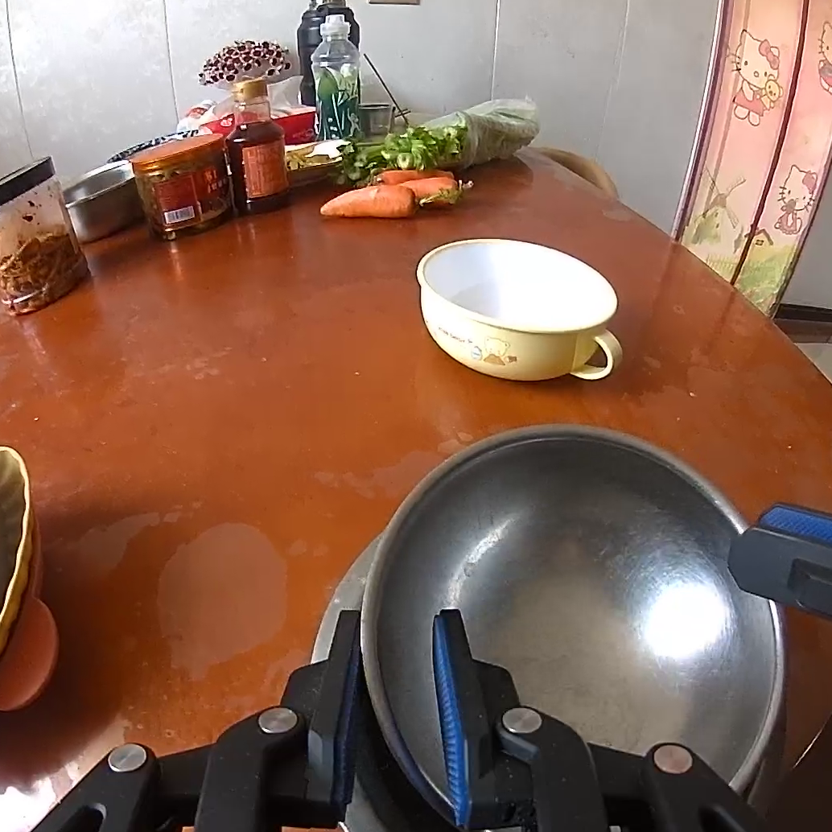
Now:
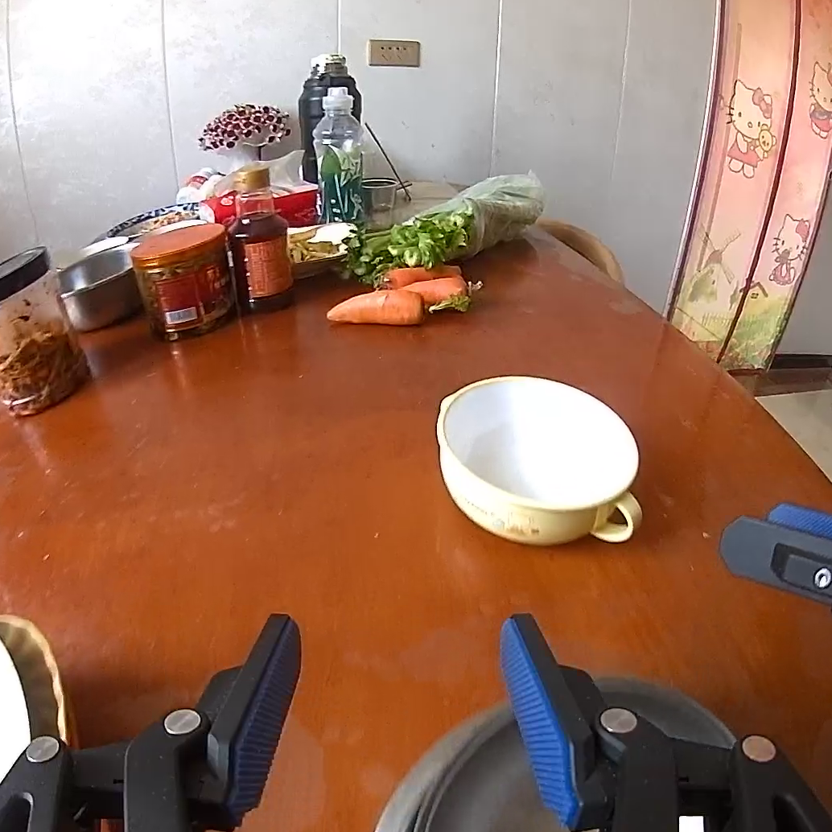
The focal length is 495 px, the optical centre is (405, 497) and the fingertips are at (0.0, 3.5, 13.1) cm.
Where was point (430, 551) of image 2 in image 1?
[409, 388]
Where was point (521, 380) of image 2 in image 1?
[501, 242]
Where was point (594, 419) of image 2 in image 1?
[572, 273]
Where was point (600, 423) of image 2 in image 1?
[578, 276]
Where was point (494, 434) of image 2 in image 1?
[475, 288]
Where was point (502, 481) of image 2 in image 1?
[478, 310]
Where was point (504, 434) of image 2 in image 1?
[486, 290]
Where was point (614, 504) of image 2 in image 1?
[593, 338]
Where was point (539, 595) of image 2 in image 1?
[517, 423]
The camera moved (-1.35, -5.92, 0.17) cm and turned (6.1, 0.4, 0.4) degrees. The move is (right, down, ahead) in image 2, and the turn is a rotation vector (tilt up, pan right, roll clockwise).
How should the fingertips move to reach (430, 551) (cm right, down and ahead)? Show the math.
Same point in image 1: (409, 388)
Lens distortion: small
Corrected for the turn = (409, 388) rotated by (-6.1, -0.4, -0.4) degrees = (405, 442)
Disparity in y = 442 − 551 = -109 px
Pixels from centre = 442 − 497 = -55 px
Depth = (focal length × move down − pixels from centre × move ahead) ÷ disparity = (495 × (-5.92) − (-55) × 0.17) ÷ (-109) = (-2930.4 − (-9.35)) ÷ (-109) = -2921.05 ÷ (-109) = 26.8 cm
Right of the camera = (x − centre x) × depth ÷ focal length = (430 − 405) × 26.8 ÷ 495 = 1.4 cm
Down from the camera = (y − centre y) × depth ÷ focal length = (551 − 497) × 26.8 ÷ 495 = 2.9 cm
Offset = (right, down, depth) − fingertips = (1.4, 2.9, 26.8) − (0.0, 3.5, 13.1) = (1.4, -0.6, 13.7) cm
Between the fingers? no
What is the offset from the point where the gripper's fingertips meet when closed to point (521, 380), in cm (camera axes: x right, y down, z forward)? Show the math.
Same point in image 1: (501, 242)
Lens distortion: too large to triangulate
Estimated depth ≈ 29.6 cm
Right of the camera ≈ 7.2 cm
Down from the camera ≈ -7.3 cm
Offset = (right, down, depth) − fingertips = (7.2, -7.3, 29.6) − (0.0, 3.5, 13.1) = (7.2, -10.8, 16.5) cm
Between the fingers? no
